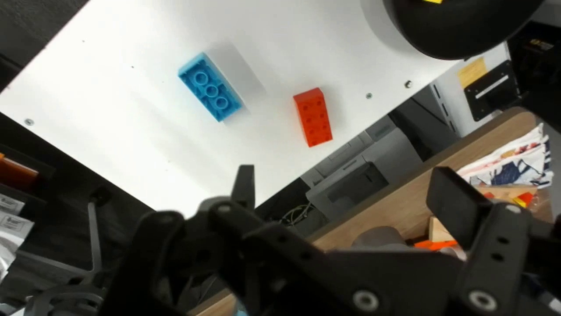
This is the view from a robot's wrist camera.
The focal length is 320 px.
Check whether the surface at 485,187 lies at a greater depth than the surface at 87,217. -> no
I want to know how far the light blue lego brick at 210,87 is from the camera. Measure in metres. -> 0.334 m
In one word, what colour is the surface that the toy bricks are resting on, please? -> White
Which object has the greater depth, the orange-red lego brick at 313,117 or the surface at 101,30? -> the orange-red lego brick at 313,117
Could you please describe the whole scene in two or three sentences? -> A blue toy brick and a red toy brick lie on a white surface, with part of a round black object at the top edge. Black gripper parts show along the bottom of the view. Around the white surface there are dark areas, some grey and white equipment, and a wooden surface with assorted items on it.
